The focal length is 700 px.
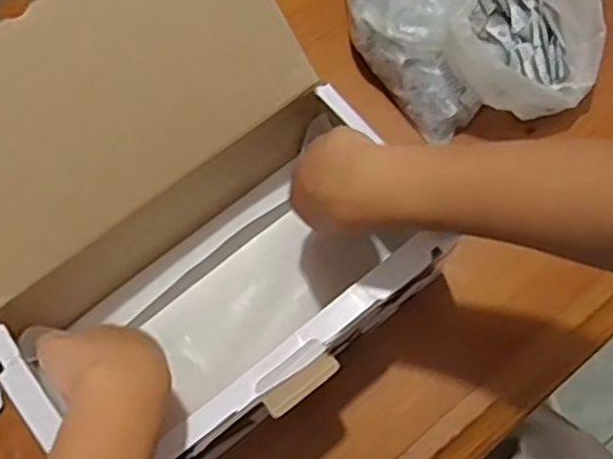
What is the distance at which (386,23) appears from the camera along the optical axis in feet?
1.771

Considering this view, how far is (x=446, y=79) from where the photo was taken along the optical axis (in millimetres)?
551

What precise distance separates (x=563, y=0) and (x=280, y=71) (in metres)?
0.254

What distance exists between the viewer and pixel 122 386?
0.368m

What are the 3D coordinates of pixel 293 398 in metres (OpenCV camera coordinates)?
(-0.007, 0.102, 0.435)

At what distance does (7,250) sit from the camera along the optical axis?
45.9 cm

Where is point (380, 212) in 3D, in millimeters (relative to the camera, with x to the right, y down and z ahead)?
(43, -11, 389)

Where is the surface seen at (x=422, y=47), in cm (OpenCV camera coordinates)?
(9.4, -14.7, 54.6)

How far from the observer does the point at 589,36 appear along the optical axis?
553mm

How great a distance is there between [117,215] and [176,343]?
10.9cm

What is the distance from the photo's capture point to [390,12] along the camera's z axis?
0.545 meters

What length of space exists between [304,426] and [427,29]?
315mm

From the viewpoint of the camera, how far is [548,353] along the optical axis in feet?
1.816

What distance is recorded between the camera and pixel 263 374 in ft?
1.440

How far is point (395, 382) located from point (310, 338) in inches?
4.45

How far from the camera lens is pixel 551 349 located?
552 mm
